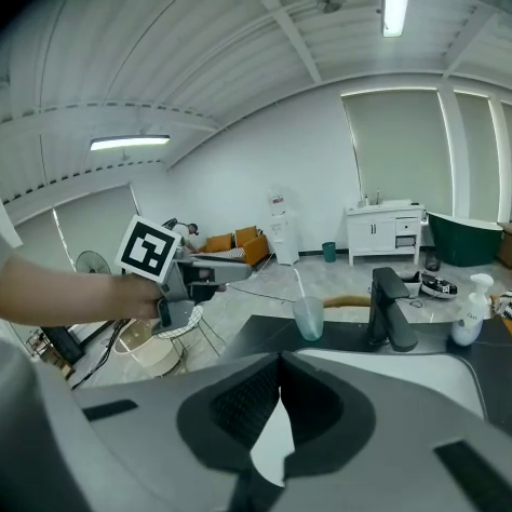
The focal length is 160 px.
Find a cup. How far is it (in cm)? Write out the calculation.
Location: (308, 310)
Endpoints: (308, 297), (308, 340)
Size in pixels = 340 − 297 = 43 px
Real size ≈ 11.1 cm
Distance from the camera = focal length × real size / size in pixels = 160 × 11.1 / 43 = 41.3 cm
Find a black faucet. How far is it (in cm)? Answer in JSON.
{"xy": [387, 323], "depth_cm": 24.8}
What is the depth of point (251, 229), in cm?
302.0
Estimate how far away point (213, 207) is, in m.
3.222
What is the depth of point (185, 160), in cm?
290.4
